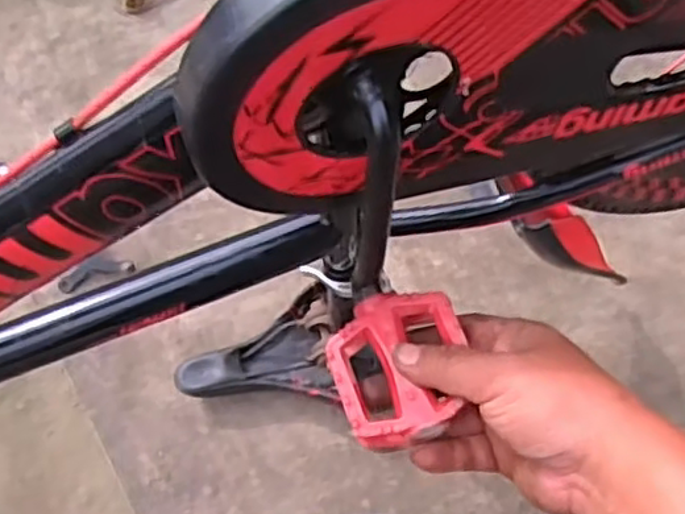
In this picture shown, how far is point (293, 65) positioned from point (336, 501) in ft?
1.715

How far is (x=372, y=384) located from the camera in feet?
1.437

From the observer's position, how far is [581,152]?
0.543 m

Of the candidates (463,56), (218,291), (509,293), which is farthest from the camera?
(509,293)

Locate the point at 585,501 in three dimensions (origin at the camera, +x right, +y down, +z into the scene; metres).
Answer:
(0.111, 0.112, 0.364)

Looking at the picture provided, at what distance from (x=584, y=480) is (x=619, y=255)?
0.530m

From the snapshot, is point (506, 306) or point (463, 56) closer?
point (463, 56)

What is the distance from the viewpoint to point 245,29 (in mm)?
296

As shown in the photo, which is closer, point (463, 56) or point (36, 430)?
point (463, 56)

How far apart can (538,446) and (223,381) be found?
43.5 centimetres

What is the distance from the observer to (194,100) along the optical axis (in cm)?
31.7

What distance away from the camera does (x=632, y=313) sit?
831 mm

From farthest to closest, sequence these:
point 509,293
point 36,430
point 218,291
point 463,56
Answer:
point 509,293, point 36,430, point 218,291, point 463,56

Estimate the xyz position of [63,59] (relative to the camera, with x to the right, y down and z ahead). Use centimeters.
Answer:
(-30.8, -21.5, 90.5)

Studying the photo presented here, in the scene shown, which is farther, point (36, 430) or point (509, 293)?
point (509, 293)

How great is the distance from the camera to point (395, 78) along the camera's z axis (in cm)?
37.1

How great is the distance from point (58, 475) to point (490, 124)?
0.556m

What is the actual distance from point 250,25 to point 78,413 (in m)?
0.570

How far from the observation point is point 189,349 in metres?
0.798

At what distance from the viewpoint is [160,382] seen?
0.780m

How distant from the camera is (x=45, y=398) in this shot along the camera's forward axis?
0.765 m

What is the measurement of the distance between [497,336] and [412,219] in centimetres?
12.8

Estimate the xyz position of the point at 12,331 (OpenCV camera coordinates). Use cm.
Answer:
(-22.0, 5.0, 52.9)
